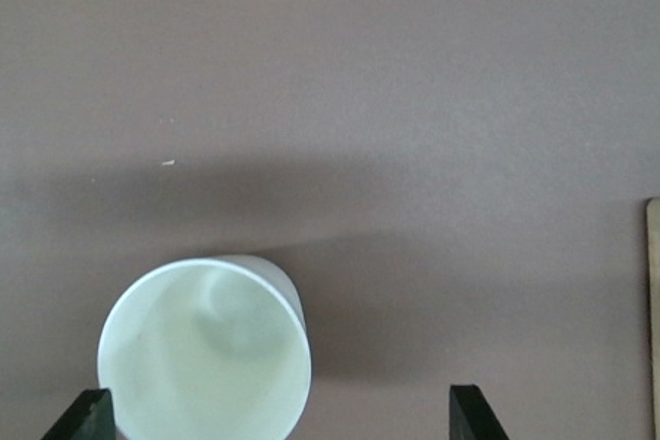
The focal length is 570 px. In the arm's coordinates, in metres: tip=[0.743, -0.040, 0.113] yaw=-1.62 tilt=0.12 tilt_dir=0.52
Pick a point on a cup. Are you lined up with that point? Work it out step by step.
Cup: pixel (207, 361)
Where the gripper would land: (309, 307)
Gap right in the image ≈ -0.046 m
Gap up in the image ≈ -0.021 m
Image right, in the arm's axes = (cos(yaw), sin(yaw)) = (cos(-1.62), sin(-1.62)) = (-0.049, -0.999)
Image up, in the arm's axes = (-sin(yaw), cos(yaw)) = (0.999, -0.049)
Move = gap right * image right + gap up * image up = -0.046 * (-0.049, -0.999) + (-0.021) * (0.999, -0.049) = (-0.019, 0.047) m
New position = tip + move = (0.743, -0.040) + (-0.019, 0.047) = (0.724, 0.007) m
Length of the move = sqrt((-0.019)^2 + 0.047^2) = 0.051 m
Lined up (within 0.02 m)? 0.051 >= 0.02, so no
